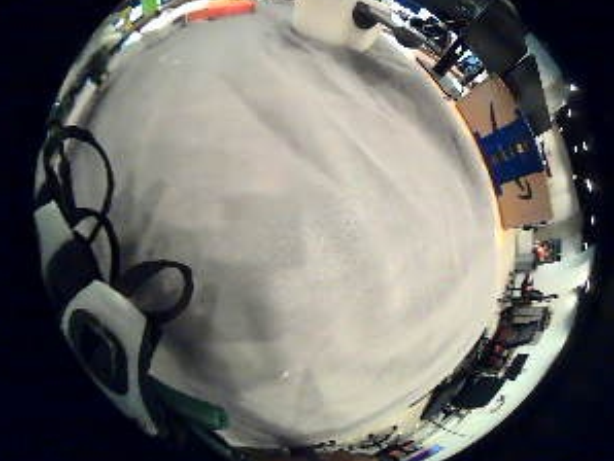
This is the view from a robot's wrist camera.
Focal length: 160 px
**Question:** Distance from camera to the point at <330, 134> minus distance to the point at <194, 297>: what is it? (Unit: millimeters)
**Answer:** 24 millimeters.

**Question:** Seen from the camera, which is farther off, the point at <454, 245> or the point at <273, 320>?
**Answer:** The point at <454, 245>.

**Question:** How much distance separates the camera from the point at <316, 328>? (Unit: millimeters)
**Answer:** 81 millimeters.

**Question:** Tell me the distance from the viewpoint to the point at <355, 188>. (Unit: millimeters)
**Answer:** 93 millimeters.

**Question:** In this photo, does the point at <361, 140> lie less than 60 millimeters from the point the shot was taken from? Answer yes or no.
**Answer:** No.

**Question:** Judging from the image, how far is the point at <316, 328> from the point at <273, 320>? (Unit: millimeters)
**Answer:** 24 millimeters.

